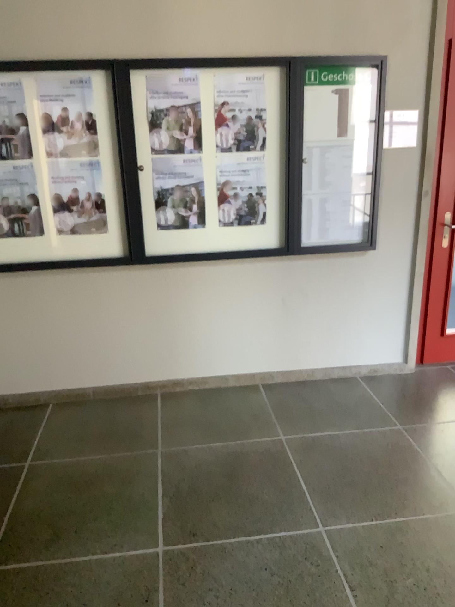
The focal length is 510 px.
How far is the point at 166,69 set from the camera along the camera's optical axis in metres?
2.77

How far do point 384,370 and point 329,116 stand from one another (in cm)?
172

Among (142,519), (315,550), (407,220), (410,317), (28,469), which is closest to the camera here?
(315,550)

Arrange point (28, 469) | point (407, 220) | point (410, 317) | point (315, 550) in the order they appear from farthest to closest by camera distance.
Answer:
point (410, 317)
point (407, 220)
point (28, 469)
point (315, 550)

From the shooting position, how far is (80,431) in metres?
2.88

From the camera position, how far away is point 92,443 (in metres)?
2.77

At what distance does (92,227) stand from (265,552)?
6.50ft

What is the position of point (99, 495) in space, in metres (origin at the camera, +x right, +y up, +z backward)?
(-0.59, -0.92, -2.36)

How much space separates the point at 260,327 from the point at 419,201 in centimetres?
128

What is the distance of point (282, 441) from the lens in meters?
2.75

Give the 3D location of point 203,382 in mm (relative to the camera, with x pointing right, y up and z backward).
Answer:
(-151, -563, -3373)

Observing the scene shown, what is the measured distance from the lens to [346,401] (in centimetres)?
316

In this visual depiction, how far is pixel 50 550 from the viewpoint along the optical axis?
6.74 feet

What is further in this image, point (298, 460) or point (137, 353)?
point (137, 353)

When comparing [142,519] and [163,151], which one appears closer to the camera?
[142,519]

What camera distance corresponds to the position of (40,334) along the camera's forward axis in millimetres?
3164

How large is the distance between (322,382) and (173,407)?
101 centimetres

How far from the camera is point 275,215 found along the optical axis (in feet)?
10.3

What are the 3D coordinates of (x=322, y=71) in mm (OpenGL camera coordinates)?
(550, 1296, -2922)

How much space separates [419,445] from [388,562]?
0.85m

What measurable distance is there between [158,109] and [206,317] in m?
1.29

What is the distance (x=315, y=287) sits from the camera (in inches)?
130
